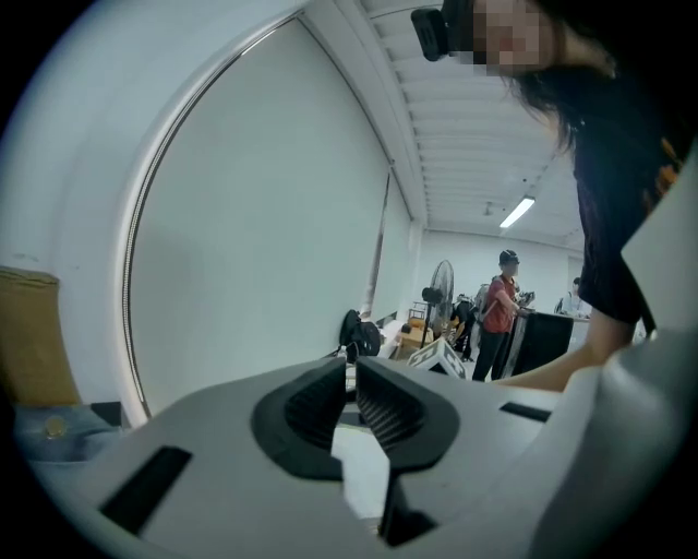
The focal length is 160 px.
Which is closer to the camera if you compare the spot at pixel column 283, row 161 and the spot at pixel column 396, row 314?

spot at pixel column 283, row 161

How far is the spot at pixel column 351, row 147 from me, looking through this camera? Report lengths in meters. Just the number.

1.01

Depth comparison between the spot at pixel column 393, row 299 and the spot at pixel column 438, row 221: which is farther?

spot at pixel column 438, row 221

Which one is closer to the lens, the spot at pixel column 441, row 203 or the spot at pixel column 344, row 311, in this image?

spot at pixel column 344, row 311

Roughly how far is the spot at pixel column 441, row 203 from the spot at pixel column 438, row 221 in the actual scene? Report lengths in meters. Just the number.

0.70

